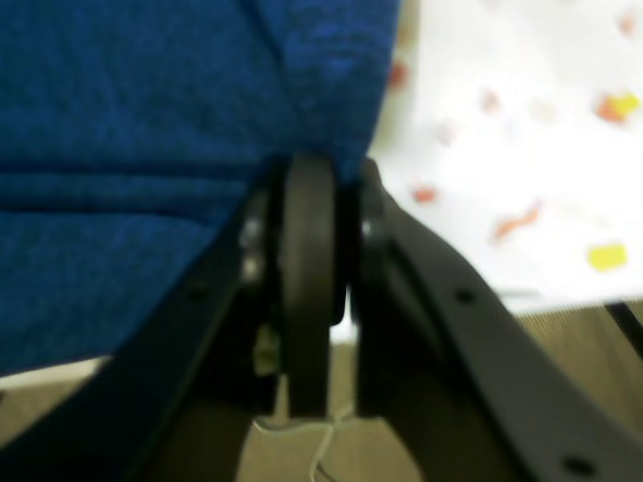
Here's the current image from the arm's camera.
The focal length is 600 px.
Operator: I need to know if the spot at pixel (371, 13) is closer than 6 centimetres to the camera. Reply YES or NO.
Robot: NO
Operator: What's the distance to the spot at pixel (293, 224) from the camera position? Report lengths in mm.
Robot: Approximately 97 millimetres
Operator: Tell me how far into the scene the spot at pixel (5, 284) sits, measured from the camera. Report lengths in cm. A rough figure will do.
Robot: Approximately 16 centimetres
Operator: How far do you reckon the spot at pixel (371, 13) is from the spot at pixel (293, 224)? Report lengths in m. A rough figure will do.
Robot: Approximately 0.05 metres
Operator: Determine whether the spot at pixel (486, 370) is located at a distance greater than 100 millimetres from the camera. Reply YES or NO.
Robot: NO
